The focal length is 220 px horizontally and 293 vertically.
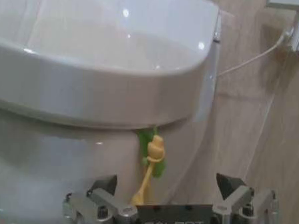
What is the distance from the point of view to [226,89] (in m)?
0.813

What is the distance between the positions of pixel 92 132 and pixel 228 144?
27.96 inches

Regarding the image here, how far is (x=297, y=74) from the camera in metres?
0.619

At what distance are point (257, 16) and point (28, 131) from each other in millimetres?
801

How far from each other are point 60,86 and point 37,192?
0.305 ft

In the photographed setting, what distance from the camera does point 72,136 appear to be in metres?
0.212

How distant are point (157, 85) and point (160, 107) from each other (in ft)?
0.075

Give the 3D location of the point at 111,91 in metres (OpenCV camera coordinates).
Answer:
(-0.034, -0.014, 0.198)

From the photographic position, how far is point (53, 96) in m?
0.184

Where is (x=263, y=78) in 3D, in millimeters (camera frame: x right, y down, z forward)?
(424, -94, 785)

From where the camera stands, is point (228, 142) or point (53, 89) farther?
point (228, 142)

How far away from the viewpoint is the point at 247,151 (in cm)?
80.4

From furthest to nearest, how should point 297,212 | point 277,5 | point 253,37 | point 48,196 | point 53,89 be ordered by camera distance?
1. point 253,37
2. point 277,5
3. point 297,212
4. point 48,196
5. point 53,89

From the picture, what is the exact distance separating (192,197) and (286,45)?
20.93 inches

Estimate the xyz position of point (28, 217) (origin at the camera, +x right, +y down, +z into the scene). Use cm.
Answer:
(-12.1, 8.0, 22.1)

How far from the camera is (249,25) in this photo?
778 millimetres

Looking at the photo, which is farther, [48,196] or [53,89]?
[48,196]

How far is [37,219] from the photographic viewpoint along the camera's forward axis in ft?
0.727

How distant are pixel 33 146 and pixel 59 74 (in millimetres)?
74

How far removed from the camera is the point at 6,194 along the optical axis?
0.727ft

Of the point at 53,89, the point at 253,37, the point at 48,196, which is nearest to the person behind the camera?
the point at 53,89

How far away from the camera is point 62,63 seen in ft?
0.580

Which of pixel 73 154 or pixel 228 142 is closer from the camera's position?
pixel 73 154
